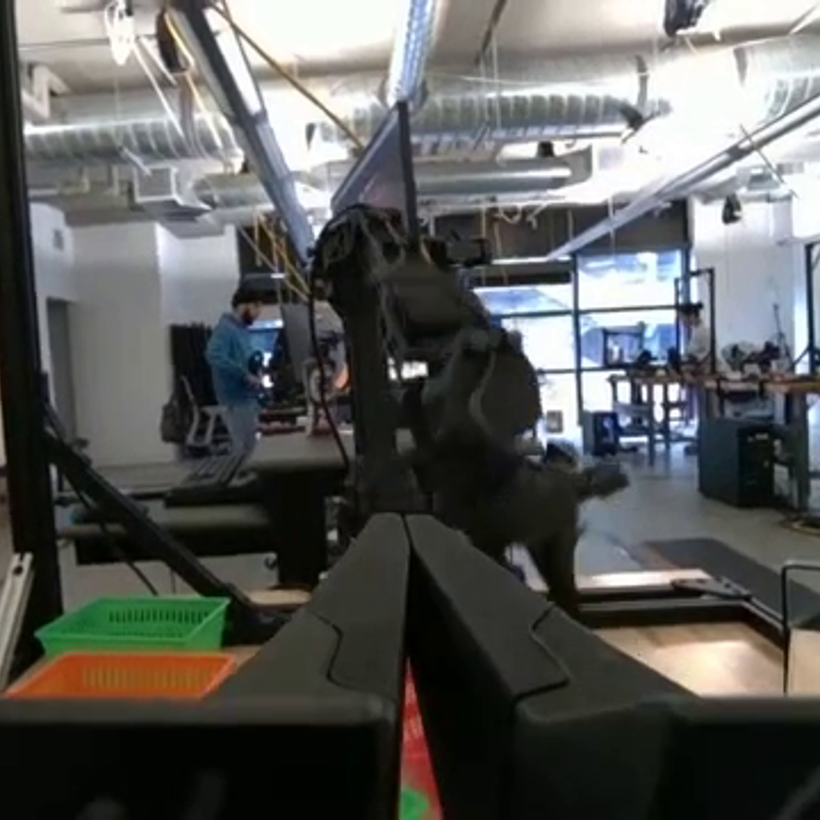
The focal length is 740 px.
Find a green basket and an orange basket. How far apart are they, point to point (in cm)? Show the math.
Green basket: at (151, 613), depth ≈ 73.3 cm
Orange basket: at (181, 675), depth ≈ 60.1 cm
Difference in the image plane ≈ 6.0 cm
Depth difference = 73.3 − 60.1 = 13.2 cm
Distance = √(difference in the image plane² + depth difference²) = √(6.0² + 13.2²) = 14.5 cm
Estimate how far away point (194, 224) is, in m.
5.279
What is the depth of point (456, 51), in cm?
388.0
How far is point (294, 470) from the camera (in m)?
1.076
